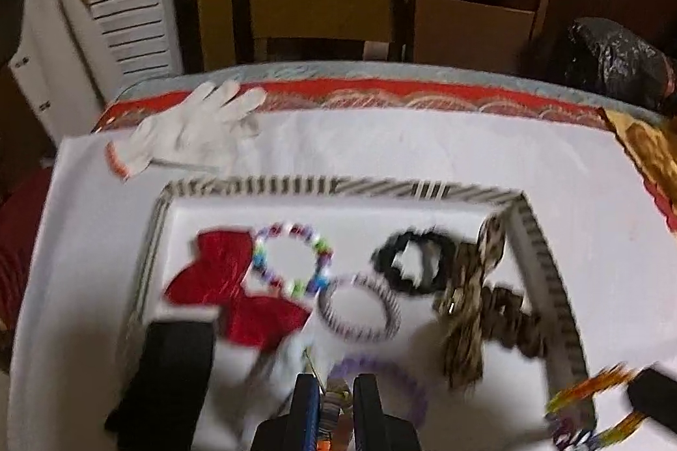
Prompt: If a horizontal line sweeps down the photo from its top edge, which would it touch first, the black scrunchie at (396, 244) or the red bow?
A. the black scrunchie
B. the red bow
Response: A.

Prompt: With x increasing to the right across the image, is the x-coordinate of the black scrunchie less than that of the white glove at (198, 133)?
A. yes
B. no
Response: B.

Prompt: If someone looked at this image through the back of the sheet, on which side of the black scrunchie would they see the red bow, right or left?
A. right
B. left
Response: A.

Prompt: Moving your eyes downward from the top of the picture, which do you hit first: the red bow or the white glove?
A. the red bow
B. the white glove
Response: B.

